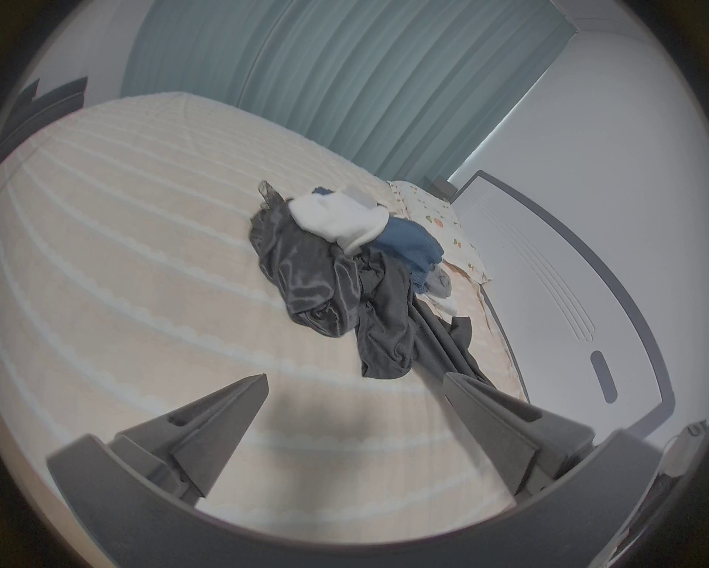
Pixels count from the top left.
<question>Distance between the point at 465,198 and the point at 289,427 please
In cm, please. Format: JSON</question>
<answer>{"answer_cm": 132.9}</answer>
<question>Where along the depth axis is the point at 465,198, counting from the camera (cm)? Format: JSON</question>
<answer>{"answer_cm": 102.1}</answer>
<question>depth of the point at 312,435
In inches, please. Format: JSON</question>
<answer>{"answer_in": 6.3}</answer>
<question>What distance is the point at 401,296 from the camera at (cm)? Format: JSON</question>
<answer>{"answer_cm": 30.0}</answer>
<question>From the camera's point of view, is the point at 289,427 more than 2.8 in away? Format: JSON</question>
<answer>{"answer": true}</answer>
